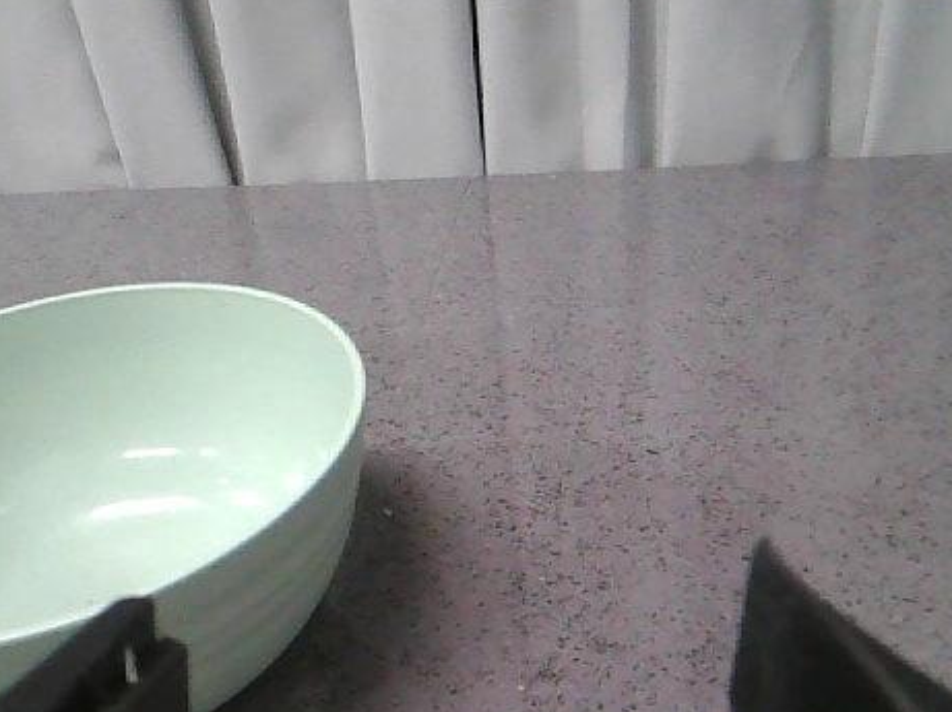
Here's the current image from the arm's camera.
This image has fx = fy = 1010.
jaw tips to the bowl at (48, 459) forward along the gripper's pointing direction (cm): 27.3
side offset from the gripper to the bowl at (48, 459) (cm; use signs: + is right): -15.9
